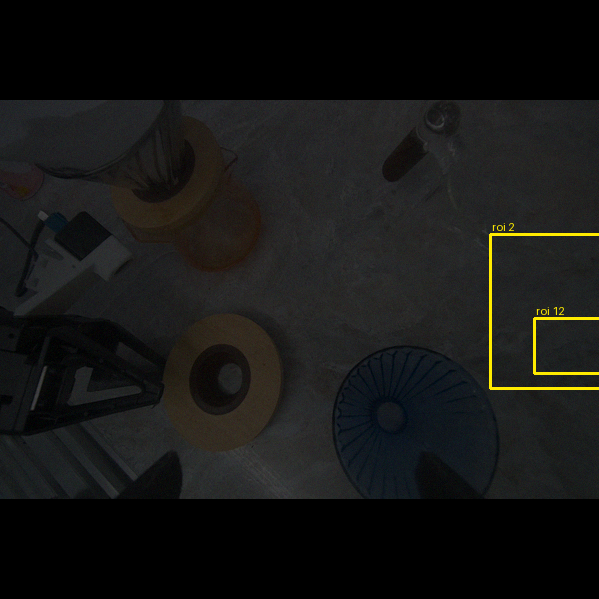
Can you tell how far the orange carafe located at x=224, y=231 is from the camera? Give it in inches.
11.7
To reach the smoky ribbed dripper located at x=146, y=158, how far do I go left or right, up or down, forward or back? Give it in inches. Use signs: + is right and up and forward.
-3.6, 4.1, 4.7
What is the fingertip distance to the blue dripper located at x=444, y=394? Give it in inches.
5.0
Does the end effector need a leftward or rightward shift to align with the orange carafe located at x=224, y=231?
left
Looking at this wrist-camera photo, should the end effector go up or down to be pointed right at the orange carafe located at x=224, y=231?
up
